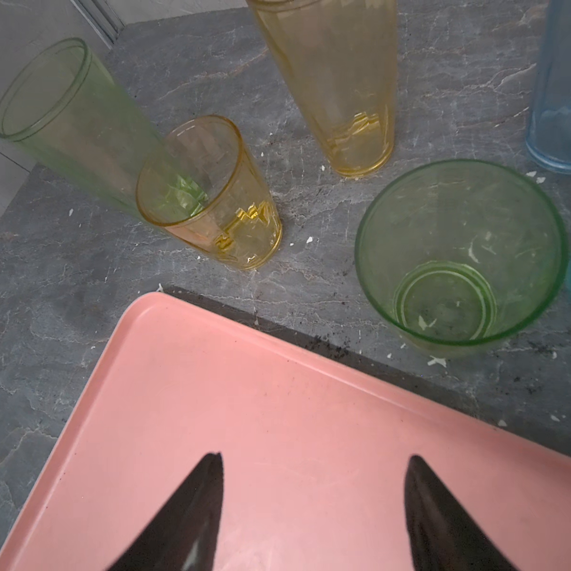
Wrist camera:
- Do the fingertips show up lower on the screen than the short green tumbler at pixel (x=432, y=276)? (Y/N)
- Y
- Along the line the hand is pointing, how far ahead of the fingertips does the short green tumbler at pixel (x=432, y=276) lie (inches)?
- 5.5 in
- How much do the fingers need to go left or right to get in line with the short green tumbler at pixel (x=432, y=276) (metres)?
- right by 0.086 m
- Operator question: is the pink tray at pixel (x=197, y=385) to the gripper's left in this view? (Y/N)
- Y
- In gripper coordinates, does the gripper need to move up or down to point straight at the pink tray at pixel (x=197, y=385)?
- down
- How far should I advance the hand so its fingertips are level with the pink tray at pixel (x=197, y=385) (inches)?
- 5.2 in
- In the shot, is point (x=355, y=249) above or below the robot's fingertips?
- above
